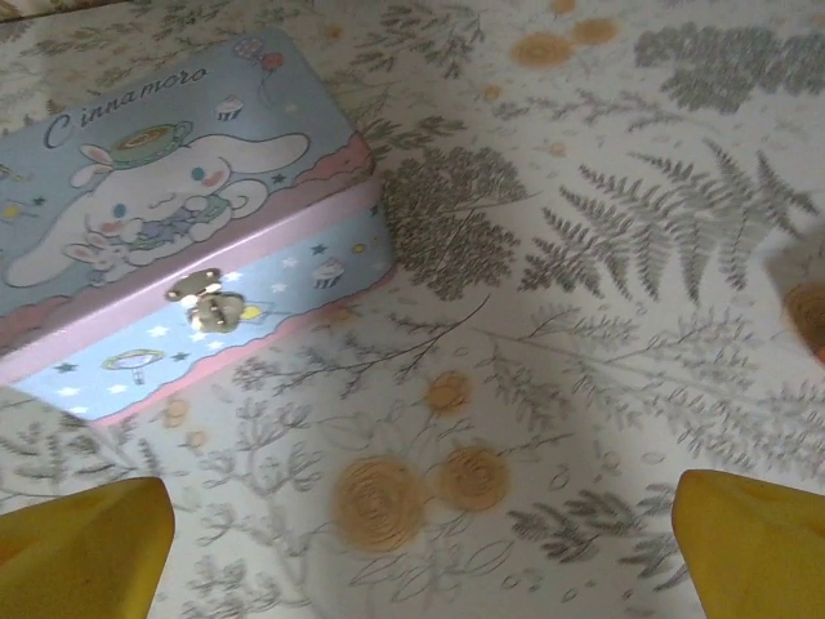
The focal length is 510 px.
- How far above or below the gripper's pointing line is the pale tin box at (199,206) in the wrist camera image?
- Up 2.4 cm
- Estimate the left/right move needed to align the gripper with the pale tin box at (199,206).
- Left 8.7 cm
- What forward advance puts the fingertips level with the pale tin box at (199,206)?
- 13.1 cm
